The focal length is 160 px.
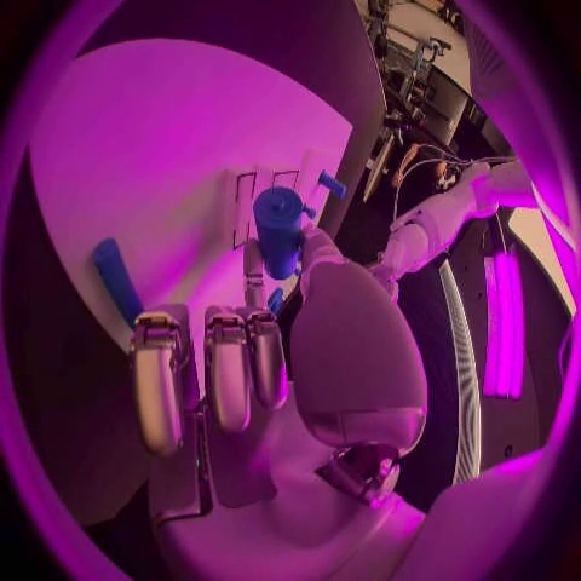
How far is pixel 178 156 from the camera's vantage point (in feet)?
0.22

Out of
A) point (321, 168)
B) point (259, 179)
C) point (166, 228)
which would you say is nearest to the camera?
point (166, 228)

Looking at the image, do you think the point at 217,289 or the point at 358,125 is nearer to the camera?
the point at 217,289

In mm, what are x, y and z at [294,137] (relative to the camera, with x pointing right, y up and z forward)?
(8, 123, 139)

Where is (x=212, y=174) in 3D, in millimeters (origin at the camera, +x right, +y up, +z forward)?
(-51, 62, 94)

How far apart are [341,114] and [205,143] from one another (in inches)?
8.61

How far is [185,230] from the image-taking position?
98mm

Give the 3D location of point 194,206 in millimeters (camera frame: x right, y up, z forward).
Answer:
(-63, 45, 95)

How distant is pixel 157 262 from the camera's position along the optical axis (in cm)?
8.9

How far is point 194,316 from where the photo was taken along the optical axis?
147mm

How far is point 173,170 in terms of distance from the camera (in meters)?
0.07

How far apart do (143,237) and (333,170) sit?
300 millimetres

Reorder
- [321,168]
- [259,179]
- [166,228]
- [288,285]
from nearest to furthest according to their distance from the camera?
1. [166,228]
2. [259,179]
3. [321,168]
4. [288,285]

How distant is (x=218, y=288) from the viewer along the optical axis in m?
0.16

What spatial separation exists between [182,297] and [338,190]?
22.2cm

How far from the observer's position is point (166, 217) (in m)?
0.08

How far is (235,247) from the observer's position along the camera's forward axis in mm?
139

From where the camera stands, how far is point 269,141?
0.12 meters

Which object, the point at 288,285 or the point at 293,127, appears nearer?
the point at 293,127

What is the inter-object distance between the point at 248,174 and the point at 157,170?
0.06 metres

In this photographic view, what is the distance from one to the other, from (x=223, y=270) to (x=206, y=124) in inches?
4.28

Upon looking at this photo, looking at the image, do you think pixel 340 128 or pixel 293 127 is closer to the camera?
pixel 293 127

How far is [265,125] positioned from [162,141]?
3.15 inches
